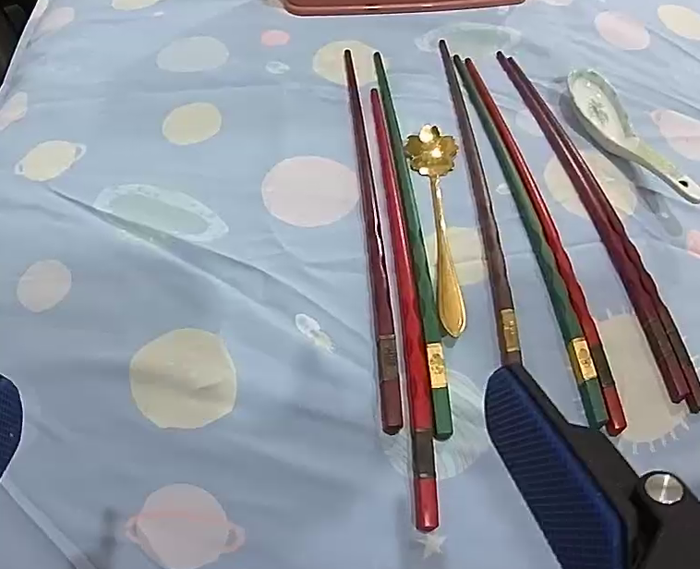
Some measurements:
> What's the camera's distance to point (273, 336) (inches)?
9.3 inches
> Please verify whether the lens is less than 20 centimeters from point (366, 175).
no
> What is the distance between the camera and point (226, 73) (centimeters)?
33.0 centimeters
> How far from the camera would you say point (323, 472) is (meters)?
0.208 meters
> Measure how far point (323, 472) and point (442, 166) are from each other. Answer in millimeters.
163 millimeters
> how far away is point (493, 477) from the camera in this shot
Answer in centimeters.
20.7 centimeters
